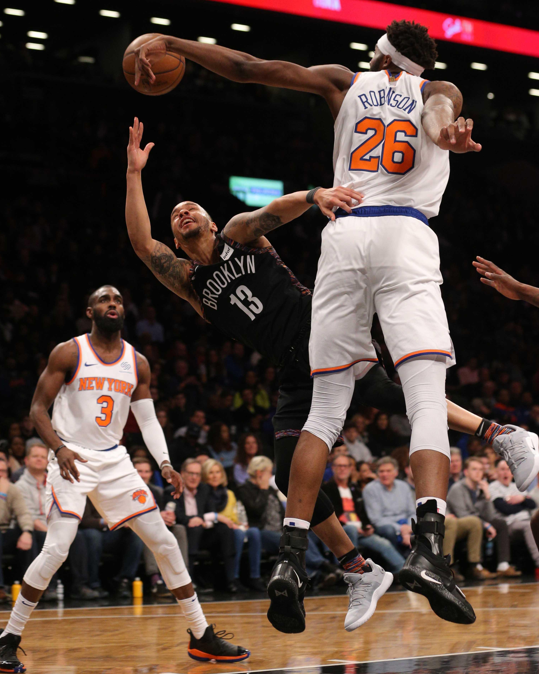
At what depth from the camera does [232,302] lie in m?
4.74

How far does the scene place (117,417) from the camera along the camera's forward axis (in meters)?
6.39

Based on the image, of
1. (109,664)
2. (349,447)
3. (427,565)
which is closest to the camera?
(427,565)

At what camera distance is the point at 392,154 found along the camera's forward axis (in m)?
3.67

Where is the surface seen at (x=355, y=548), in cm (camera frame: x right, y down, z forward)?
(41, 102, 436)

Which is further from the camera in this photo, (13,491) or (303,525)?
(13,491)

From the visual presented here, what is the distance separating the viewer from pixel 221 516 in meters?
9.37

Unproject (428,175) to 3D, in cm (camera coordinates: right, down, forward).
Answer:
(65, -66, 371)

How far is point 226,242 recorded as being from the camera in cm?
482

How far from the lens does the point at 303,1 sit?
16608mm

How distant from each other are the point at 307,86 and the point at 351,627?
225 centimetres

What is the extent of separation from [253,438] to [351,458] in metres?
1.16

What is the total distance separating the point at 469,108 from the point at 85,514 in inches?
756

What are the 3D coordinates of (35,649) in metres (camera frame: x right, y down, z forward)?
(-1.61, 2.15, 6.23)

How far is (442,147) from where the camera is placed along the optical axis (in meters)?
3.42

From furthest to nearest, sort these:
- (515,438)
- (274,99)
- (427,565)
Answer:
(274,99), (515,438), (427,565)

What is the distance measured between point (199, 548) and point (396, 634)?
318 cm

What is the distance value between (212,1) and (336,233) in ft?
42.2

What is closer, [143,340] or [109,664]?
[109,664]

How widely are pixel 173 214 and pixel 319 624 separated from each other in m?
3.64

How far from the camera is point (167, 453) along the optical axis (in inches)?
246

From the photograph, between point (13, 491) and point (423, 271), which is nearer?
point (423, 271)

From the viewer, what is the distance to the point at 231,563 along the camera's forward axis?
366 inches
